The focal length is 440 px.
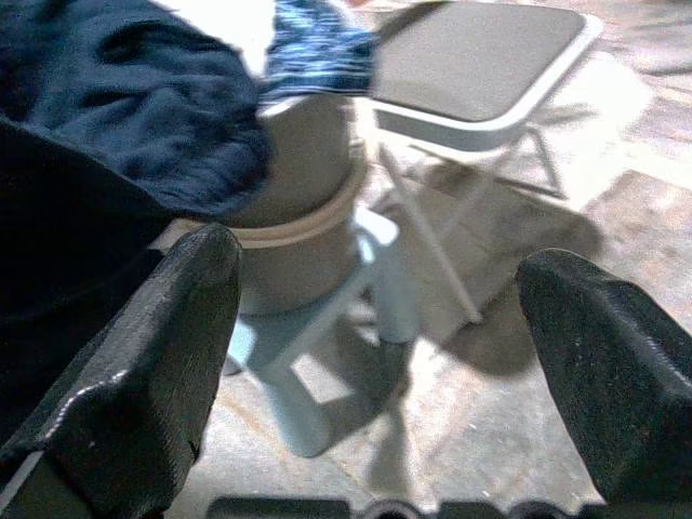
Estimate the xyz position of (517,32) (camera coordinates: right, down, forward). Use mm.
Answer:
(285, -372, 723)

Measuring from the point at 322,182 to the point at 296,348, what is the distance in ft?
0.814

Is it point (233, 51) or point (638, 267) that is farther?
point (638, 267)

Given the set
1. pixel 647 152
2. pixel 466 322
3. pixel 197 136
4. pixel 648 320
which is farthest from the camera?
pixel 647 152

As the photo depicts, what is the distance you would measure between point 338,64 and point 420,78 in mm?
351

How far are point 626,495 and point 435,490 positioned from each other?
2.333ft

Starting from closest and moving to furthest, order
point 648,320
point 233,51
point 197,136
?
point 648,320 → point 197,136 → point 233,51

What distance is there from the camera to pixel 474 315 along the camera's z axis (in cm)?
84.1

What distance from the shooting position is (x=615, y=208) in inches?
38.21

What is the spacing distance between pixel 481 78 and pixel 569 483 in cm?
62.6

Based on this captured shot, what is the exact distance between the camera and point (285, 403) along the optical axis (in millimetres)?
647

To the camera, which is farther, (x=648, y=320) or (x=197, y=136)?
(x=197, y=136)

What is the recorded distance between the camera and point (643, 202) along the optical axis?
3.181ft

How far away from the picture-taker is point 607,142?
1104mm

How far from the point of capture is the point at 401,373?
2.684 feet

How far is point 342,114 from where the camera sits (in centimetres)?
39.4

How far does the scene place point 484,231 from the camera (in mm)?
984

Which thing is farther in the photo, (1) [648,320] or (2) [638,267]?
(2) [638,267]

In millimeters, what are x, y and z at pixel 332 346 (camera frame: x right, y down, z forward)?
(-27, 182, 875)

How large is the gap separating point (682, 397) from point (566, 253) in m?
0.044

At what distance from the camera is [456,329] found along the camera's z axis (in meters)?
0.855

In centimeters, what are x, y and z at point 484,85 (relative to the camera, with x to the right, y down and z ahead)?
(20.2, -24.7, 63.1)
